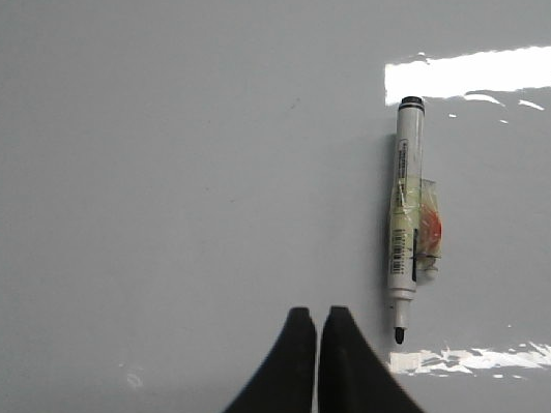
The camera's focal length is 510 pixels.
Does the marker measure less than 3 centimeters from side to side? yep
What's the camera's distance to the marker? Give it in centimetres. It's roughly 27.0 centimeters from the lens.
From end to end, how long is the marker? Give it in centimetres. Probably 13.3 centimeters.
